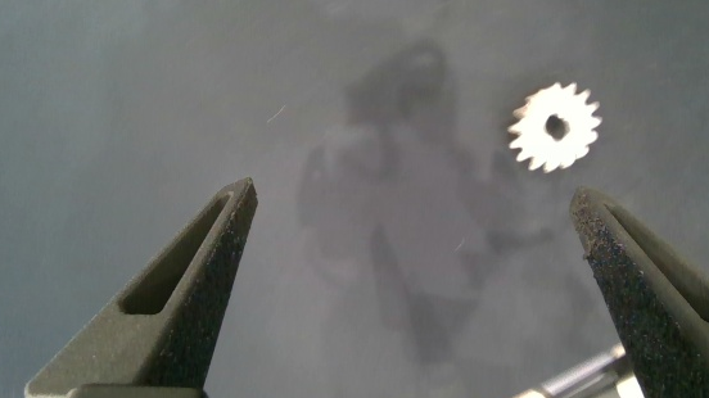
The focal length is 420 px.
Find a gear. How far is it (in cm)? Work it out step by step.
Pixel: (556, 123)
Opposite edges: (517, 154), (586, 104)
Size in the image = √((586 − 517)² + (154 − 104)²) = 85 px
Physical size ≈ 4.1 cm
Distance = focal length × physical size ÷ size in the image = 420 × 4.1 ÷ 85 = 20.3 cm
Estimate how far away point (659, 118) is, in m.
0.229
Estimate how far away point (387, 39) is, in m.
0.220
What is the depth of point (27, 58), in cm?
22.4
